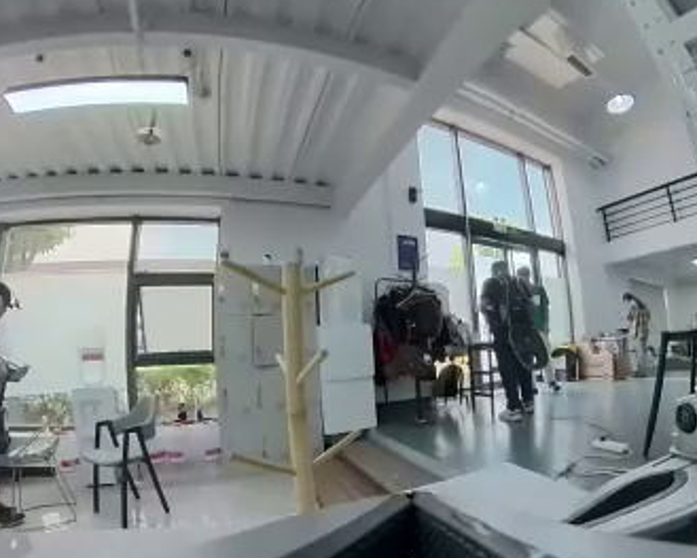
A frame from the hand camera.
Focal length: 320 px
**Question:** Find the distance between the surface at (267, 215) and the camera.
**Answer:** It's about 3.551m away.

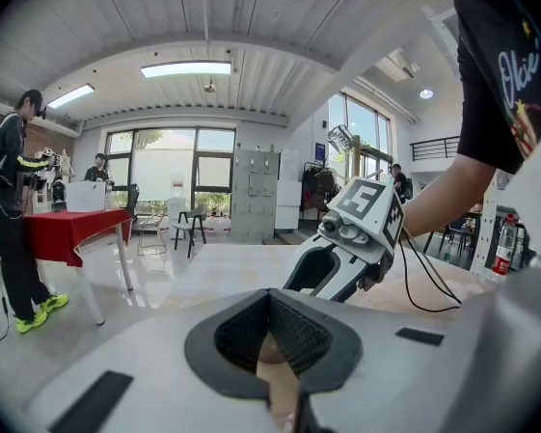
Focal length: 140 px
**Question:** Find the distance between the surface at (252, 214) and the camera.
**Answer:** It's about 2.893m away.

